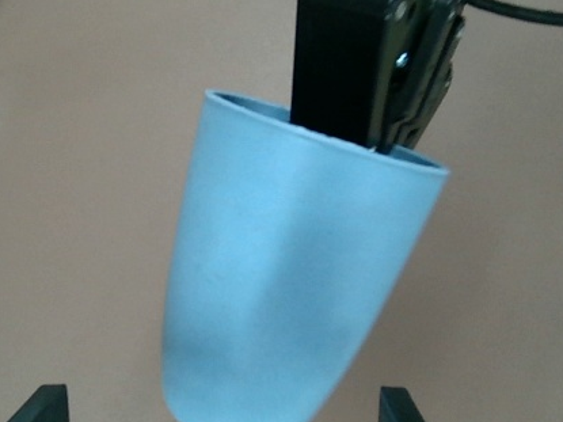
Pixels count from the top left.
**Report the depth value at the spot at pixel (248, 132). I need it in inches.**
5.7 in

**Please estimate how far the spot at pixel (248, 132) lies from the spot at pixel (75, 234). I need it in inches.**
17.6 in

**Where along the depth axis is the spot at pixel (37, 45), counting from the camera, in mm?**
578 mm

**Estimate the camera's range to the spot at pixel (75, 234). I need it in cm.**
54.0 cm

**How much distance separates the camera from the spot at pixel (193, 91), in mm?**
584 mm

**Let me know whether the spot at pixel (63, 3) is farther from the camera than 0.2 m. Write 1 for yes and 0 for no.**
1

